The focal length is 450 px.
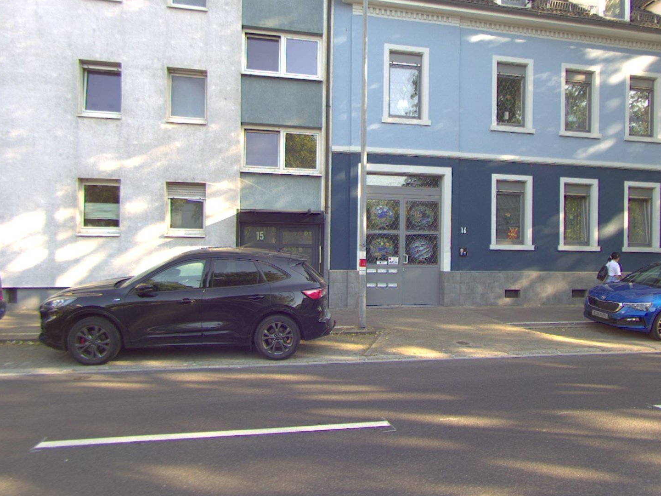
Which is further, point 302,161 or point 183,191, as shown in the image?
point 302,161

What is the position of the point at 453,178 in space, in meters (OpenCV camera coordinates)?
(3.48, -1.90, 12.70)

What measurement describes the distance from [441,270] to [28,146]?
422 inches

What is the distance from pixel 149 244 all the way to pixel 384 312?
6.04 meters

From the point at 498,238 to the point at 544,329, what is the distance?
14.7 ft

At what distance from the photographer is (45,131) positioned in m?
11.0

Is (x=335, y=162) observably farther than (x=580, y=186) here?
No

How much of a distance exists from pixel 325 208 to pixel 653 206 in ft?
34.6

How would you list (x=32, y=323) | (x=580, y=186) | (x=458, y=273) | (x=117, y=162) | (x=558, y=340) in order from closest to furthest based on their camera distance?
(x=558, y=340)
(x=32, y=323)
(x=117, y=162)
(x=458, y=273)
(x=580, y=186)

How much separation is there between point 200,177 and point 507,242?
8.72 m

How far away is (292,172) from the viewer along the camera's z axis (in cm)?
1205

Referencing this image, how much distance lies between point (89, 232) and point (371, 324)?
23.5ft

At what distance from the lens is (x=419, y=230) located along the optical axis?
12.8m

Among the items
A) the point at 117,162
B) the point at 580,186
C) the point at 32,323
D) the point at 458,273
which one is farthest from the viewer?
the point at 580,186

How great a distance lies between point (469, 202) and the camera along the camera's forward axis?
1287cm

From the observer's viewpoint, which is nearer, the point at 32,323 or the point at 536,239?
the point at 32,323

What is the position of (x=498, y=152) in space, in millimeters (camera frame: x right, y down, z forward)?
(4874, -2657, 12995)

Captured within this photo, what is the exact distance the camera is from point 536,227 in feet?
43.4

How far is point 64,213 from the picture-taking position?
36.3ft

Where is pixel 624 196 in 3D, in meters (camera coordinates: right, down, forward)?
(9.19, -1.56, 13.85)

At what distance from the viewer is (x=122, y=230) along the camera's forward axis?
11284 millimetres

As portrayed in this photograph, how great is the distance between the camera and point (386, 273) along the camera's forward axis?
12.7m

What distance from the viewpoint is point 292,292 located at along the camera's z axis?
7.16 metres
